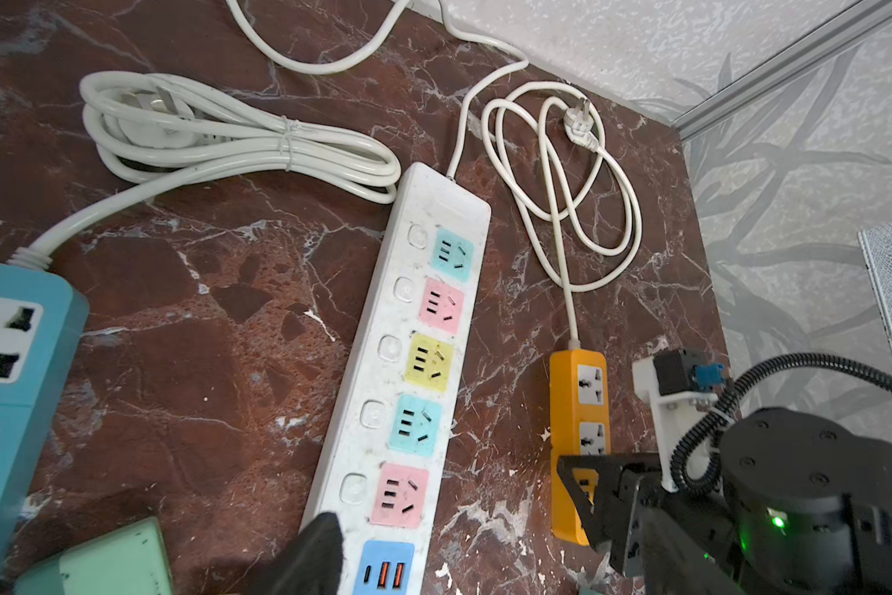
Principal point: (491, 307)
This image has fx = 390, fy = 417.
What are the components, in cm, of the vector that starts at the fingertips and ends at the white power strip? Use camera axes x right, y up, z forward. [-7.1, -4.8, 15.7]
